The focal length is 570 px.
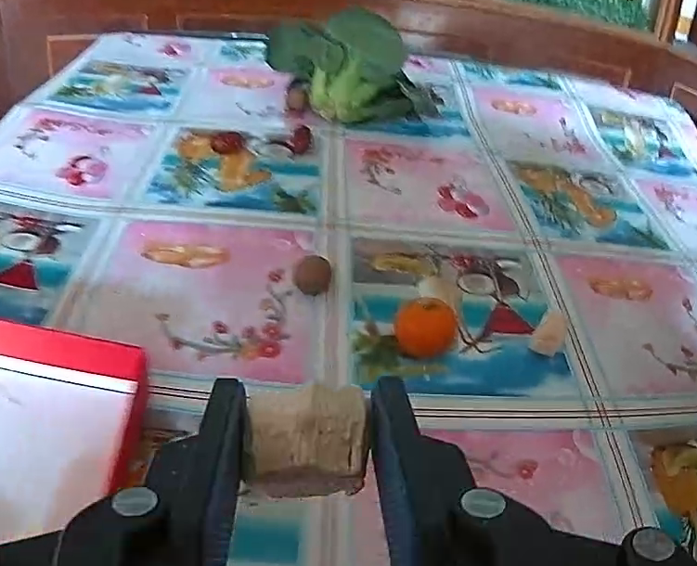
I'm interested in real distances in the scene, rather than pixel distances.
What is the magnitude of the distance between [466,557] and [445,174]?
0.41m

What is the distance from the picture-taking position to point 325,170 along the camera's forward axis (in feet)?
1.45

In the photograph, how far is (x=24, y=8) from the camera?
1.14 m

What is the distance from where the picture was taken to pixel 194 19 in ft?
3.98

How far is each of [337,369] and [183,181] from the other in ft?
0.66

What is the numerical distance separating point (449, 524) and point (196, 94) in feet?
1.74

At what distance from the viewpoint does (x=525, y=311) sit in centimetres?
33.6

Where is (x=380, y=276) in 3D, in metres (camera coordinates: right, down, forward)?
(0.020, -0.004, 0.345)

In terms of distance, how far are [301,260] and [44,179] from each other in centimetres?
21.6

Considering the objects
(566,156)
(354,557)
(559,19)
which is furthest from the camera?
(559,19)

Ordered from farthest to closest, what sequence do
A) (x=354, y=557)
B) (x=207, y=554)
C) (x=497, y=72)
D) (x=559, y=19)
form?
1. (x=559, y=19)
2. (x=497, y=72)
3. (x=354, y=557)
4. (x=207, y=554)

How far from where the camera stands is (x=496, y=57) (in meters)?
1.32

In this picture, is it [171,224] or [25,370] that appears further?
[171,224]

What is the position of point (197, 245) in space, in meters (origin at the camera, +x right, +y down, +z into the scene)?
(-0.094, -0.023, 0.347)

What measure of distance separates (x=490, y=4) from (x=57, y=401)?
52.81 inches

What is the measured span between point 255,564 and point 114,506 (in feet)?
0.47

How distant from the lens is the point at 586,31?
1.28 meters

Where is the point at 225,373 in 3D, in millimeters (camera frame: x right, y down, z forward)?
(-60, 44, 272)

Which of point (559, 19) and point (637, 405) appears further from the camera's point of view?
point (559, 19)

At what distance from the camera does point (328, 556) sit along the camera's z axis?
205 mm

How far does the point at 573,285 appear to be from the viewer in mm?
362

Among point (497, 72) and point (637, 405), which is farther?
point (497, 72)

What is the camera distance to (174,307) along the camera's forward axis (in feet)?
0.99
